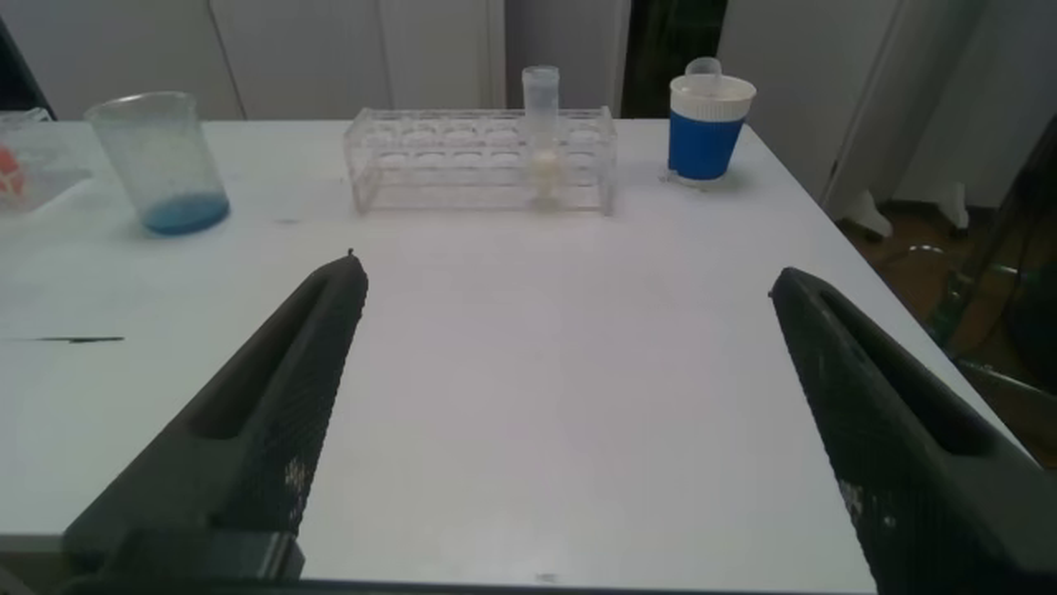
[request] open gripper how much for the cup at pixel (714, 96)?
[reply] 0.068m.
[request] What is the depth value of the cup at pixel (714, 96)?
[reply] 0.502m.
